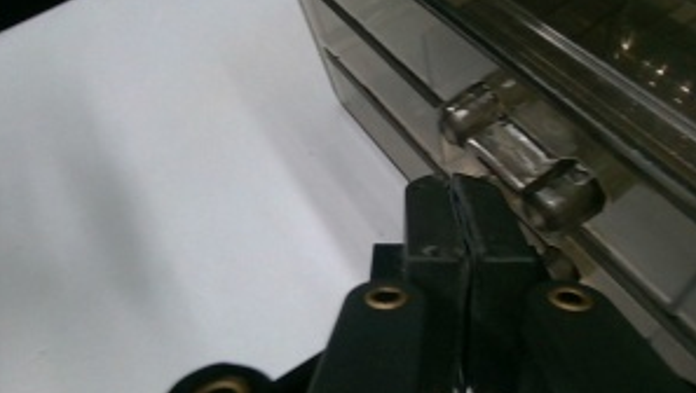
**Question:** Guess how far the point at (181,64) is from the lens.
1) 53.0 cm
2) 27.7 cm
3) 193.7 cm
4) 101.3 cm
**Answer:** 2

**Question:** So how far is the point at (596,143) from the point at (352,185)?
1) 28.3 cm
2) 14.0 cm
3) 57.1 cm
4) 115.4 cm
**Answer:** 2

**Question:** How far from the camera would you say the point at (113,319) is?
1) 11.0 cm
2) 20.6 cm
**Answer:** 2

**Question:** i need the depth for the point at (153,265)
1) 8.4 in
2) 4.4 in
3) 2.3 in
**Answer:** 1

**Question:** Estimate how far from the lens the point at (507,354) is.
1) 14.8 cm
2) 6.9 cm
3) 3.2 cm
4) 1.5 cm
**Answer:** 2

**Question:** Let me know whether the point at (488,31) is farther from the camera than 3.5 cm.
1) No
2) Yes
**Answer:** 2

